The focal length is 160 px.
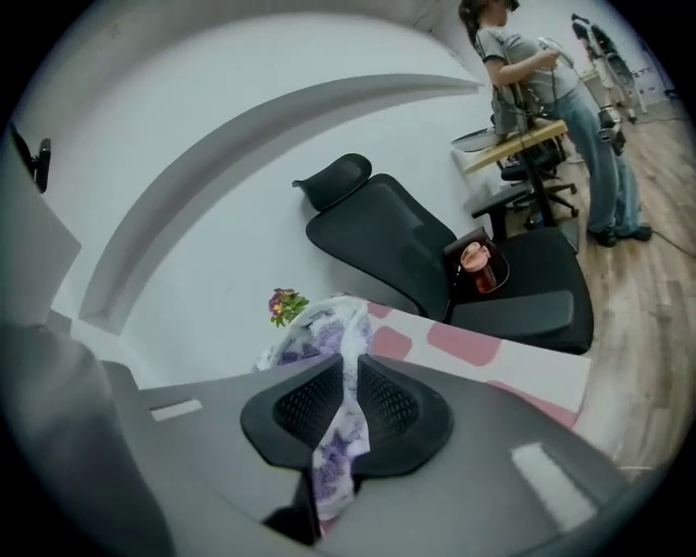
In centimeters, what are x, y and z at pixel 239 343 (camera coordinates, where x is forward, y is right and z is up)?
(58.1, -46.3, -28.7)

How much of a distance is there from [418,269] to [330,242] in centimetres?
32.8

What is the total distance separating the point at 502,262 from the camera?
469 millimetres

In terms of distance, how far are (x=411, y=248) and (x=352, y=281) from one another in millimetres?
287

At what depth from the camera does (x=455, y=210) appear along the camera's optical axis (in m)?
0.938

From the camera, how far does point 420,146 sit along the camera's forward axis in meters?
0.883

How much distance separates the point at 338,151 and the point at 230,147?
508 mm

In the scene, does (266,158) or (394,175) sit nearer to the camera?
(266,158)

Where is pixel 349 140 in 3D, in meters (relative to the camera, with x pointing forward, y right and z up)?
(0.744, -0.006, 0.721)

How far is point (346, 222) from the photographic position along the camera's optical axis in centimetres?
57.8

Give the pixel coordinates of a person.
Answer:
[533, 87]

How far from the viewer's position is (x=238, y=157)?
538mm

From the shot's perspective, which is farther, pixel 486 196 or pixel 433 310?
pixel 486 196

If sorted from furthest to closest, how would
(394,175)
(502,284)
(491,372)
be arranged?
(394,175)
(502,284)
(491,372)

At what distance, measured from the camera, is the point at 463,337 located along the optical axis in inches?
5.67

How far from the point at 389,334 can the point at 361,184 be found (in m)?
0.634

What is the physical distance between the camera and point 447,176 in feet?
3.077

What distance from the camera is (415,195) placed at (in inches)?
33.28
